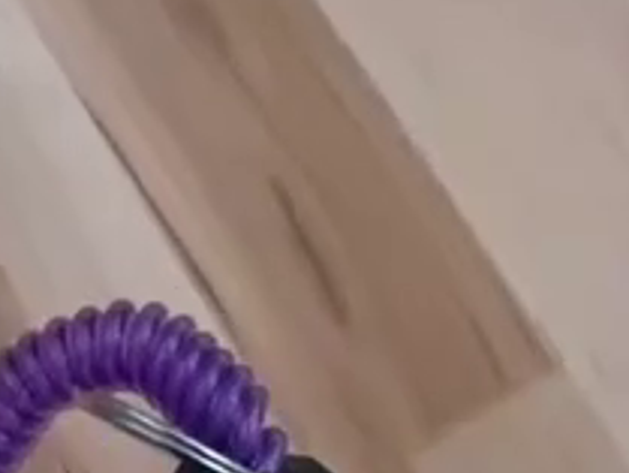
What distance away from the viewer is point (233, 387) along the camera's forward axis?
105mm

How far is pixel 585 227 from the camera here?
0.550 feet

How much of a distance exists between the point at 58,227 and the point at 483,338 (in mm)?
74

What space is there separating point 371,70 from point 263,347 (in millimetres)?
51

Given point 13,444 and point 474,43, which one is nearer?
point 13,444

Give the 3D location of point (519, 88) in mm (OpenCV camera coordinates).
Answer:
(33, -24, 173)

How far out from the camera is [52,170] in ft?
0.559

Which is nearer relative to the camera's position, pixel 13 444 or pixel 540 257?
pixel 13 444

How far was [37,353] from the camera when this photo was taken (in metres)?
0.109

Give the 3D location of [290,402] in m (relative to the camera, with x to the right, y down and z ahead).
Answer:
(-0.004, 0.028, 0.164)

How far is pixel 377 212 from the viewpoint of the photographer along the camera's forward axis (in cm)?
16.8

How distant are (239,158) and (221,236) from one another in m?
0.014

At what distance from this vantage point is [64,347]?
10.9 centimetres

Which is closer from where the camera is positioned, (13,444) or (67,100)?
(13,444)

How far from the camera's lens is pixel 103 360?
108 mm

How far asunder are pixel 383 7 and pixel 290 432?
0.074 meters

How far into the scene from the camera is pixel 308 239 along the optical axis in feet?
0.548

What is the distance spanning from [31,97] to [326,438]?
0.080 m

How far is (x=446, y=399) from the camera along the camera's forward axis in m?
0.162

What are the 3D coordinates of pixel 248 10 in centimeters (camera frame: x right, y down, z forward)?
(-1.2, -3.9, 17.6)

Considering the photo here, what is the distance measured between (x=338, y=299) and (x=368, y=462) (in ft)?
0.089
